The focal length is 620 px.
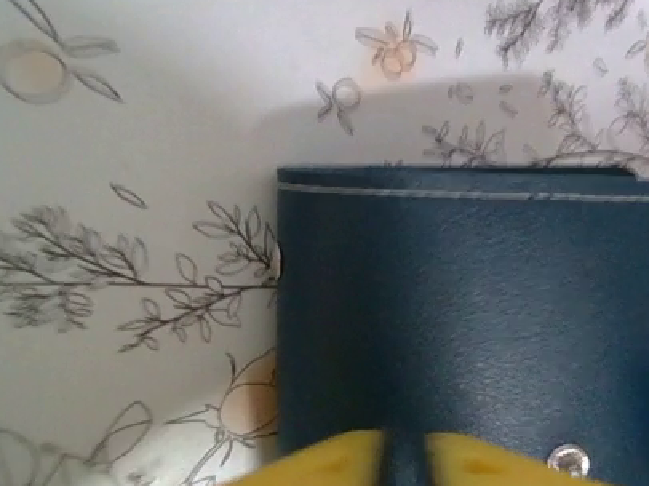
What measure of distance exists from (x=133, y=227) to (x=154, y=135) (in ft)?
0.05

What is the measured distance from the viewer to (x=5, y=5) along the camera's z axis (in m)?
0.09

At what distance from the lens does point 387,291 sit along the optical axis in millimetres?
98

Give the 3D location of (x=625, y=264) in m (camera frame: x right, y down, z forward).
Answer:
(0.054, 0.004, 0.106)

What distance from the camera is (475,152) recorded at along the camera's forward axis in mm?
137

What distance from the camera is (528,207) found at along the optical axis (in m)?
0.10

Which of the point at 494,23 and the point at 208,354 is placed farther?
the point at 494,23

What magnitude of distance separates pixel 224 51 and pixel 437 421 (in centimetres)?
7.0

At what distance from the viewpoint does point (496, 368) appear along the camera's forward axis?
0.10 metres

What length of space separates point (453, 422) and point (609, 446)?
0.03 meters

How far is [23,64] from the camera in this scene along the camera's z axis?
9.0cm

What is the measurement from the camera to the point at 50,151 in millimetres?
93

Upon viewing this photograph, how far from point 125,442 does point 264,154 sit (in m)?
0.05

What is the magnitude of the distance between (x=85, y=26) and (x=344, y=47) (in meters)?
0.04

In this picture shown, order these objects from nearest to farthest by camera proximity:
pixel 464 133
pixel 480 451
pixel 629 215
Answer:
pixel 480 451, pixel 629 215, pixel 464 133

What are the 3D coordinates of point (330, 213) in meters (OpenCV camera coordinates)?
(0.001, -0.005, 0.099)

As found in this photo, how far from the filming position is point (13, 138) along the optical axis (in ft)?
0.30

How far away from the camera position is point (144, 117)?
99 mm

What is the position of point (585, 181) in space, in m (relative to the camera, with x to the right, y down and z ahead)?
(0.045, -0.010, 0.102)

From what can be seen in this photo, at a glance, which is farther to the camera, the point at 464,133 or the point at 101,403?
the point at 464,133

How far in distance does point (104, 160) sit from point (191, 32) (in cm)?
2.4

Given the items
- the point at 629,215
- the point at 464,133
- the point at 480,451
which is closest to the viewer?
the point at 480,451

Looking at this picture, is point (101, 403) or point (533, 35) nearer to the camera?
point (101, 403)
